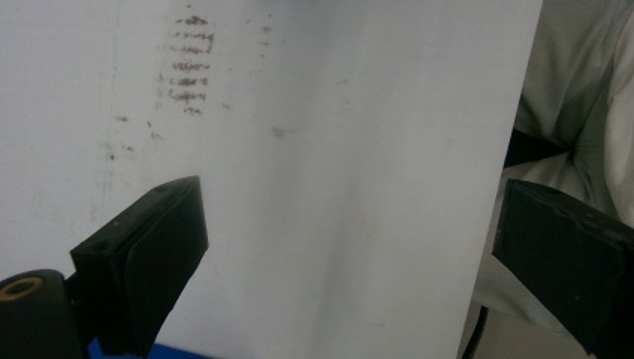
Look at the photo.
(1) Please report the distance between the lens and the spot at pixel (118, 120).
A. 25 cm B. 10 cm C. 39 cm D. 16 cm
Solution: A.
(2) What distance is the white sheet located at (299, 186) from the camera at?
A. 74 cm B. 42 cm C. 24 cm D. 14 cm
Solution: C.
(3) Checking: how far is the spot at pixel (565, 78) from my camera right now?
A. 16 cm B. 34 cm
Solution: B.
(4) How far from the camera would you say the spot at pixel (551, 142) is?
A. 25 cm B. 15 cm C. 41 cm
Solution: C.
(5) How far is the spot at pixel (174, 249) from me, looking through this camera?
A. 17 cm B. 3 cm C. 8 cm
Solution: C.
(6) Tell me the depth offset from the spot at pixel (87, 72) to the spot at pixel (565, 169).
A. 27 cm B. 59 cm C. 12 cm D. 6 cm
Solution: C.
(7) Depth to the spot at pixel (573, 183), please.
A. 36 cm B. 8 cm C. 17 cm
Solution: A.
